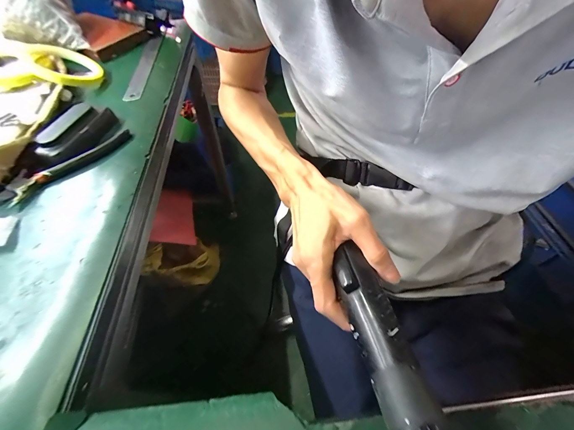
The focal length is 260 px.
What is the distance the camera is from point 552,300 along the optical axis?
2.161ft

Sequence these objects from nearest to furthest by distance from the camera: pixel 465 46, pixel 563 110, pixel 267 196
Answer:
1. pixel 465 46
2. pixel 563 110
3. pixel 267 196

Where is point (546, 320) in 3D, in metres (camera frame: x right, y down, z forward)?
(0.663, 0.270, 0.654)

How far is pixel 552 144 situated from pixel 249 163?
98.2 centimetres

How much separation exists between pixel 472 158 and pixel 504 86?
0.248 ft

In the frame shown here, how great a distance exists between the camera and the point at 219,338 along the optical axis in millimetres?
876

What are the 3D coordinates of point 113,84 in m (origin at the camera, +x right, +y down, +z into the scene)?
(-0.280, -0.211, 0.415)

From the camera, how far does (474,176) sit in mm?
260

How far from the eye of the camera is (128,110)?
363 millimetres

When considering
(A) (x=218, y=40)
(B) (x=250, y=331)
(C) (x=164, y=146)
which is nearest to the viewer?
(A) (x=218, y=40)

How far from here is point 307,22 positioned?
0.659 feet

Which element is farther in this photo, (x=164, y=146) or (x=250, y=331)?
(x=250, y=331)

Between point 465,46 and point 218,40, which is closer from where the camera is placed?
point 465,46

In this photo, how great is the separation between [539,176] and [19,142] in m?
0.520

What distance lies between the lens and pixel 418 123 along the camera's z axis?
231 millimetres

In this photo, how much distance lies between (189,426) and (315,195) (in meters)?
0.198

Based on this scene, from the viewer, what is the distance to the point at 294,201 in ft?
0.864

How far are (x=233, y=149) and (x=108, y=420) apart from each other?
1017 mm

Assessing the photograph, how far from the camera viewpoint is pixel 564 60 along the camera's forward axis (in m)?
0.177

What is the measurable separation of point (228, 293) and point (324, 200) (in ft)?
2.645

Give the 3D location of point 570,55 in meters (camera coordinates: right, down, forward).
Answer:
(0.193, -0.109, 0.174)

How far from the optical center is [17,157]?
0.901 feet

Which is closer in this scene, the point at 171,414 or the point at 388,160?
the point at 171,414
